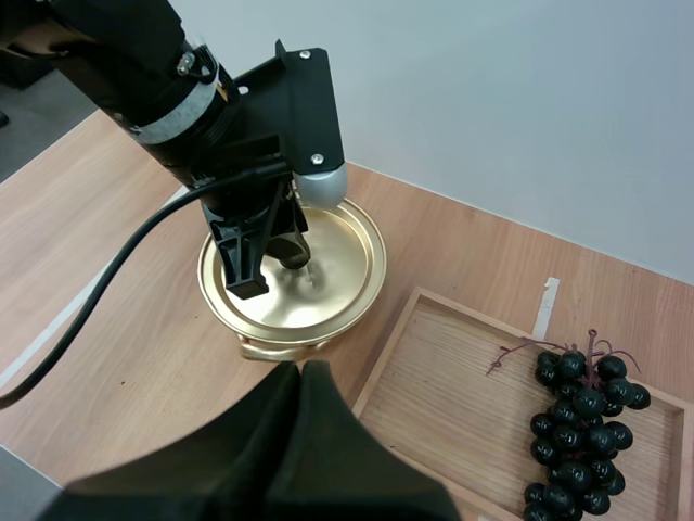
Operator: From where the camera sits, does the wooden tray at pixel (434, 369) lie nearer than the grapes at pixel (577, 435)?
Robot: no
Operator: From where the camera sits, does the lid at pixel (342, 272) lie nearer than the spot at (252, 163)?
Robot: no
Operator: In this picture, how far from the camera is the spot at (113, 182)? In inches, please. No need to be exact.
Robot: 21 inches
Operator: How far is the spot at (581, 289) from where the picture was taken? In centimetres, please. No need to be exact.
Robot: 45 centimetres
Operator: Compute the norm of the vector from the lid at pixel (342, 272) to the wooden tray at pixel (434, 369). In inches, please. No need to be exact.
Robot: 5 inches
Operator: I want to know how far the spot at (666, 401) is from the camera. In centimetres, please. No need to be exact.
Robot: 36 centimetres
